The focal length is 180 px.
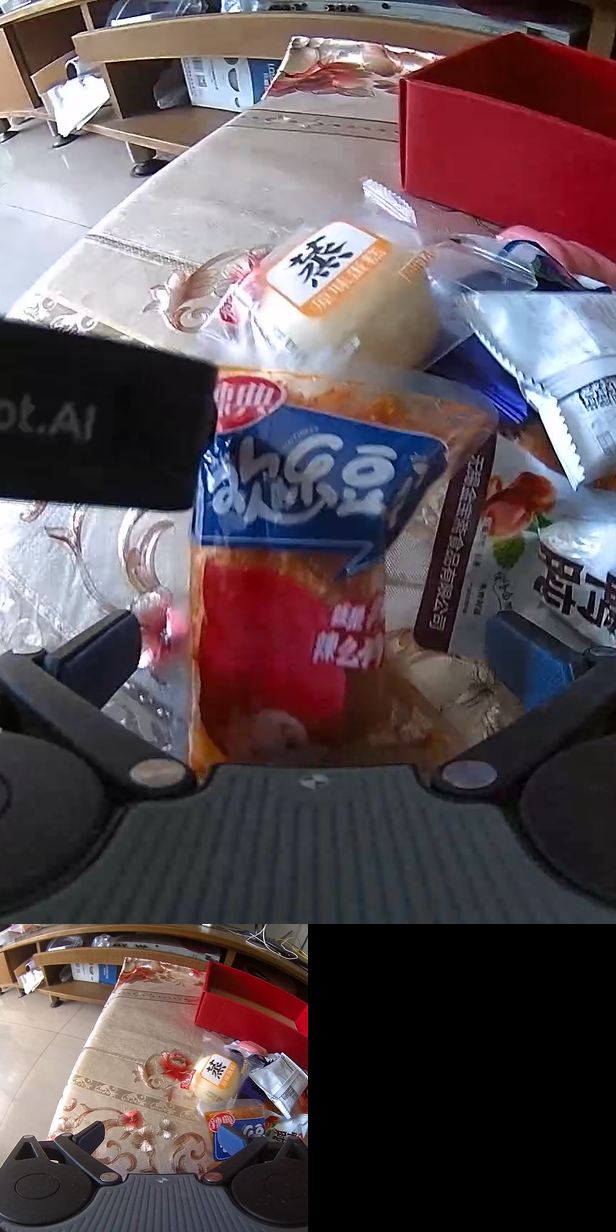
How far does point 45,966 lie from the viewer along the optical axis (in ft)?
1.732

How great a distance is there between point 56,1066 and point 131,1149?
493 millimetres

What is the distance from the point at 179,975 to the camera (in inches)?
15.30

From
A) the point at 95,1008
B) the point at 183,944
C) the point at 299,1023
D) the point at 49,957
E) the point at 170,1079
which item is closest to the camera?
the point at 170,1079

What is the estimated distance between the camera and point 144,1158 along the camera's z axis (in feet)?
0.563

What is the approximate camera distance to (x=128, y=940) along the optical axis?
401 millimetres

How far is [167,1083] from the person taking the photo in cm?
21.9

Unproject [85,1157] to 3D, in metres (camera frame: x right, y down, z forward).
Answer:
(-0.032, 0.036, 0.072)

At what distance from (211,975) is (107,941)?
1.039 ft

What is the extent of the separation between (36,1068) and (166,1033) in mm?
519

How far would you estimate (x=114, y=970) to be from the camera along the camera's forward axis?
530 mm

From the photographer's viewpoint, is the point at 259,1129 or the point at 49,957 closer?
the point at 259,1129

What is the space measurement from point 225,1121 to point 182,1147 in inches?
2.38

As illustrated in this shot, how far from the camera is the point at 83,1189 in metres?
0.051

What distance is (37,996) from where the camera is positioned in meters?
0.778

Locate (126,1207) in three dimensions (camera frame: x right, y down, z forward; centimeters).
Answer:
(-0.9, 4.1, 4.6)

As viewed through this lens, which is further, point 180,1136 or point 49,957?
point 49,957

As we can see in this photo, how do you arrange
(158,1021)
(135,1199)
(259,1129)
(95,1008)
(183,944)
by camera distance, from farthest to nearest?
(95,1008) > (183,944) > (158,1021) > (259,1129) > (135,1199)

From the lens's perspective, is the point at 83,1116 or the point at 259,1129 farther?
the point at 83,1116

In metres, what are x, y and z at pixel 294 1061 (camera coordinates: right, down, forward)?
(0.265, -0.033, 0.255)

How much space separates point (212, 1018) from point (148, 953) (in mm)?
277

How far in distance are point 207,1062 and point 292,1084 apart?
11.8 cm

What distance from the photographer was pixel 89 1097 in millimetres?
201
